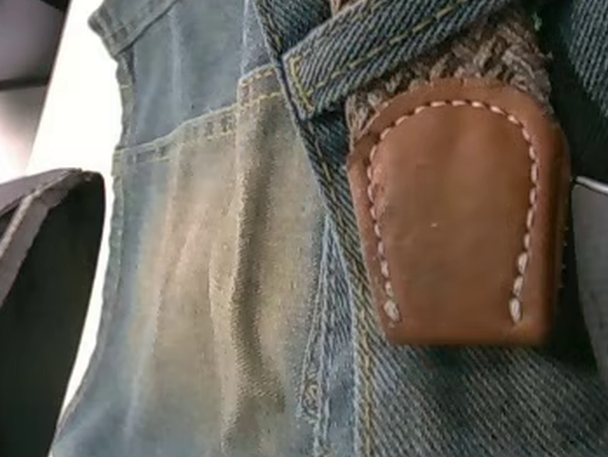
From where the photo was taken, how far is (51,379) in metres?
0.08

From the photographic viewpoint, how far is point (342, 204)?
10.9 centimetres

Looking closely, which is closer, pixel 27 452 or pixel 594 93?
pixel 27 452

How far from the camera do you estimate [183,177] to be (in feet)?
0.74

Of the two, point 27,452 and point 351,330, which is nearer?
point 27,452

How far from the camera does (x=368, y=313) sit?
106mm

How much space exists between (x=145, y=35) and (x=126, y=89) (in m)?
0.03

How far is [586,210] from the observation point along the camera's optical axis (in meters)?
0.09

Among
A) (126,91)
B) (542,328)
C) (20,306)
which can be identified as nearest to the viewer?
(20,306)

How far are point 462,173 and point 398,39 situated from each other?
0.073 feet

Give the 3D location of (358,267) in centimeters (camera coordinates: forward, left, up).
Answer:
(10.7, -0.8, -0.6)

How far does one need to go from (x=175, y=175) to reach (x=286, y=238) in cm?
9.5

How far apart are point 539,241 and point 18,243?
6.6 cm

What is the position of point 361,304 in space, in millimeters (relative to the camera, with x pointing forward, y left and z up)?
(106, -9, -11)

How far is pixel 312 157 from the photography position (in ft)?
0.36

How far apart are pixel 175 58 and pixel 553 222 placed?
18.0 cm

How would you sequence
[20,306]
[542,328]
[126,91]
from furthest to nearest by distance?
[126,91]
[542,328]
[20,306]

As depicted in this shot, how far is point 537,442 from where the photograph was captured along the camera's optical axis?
0.10m

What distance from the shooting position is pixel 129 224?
0.875ft

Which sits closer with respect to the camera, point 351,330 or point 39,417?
point 39,417

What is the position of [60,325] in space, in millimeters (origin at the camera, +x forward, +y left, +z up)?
(81, 29, -11)

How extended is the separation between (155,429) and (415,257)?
0.14 meters

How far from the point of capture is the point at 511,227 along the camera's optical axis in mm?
95
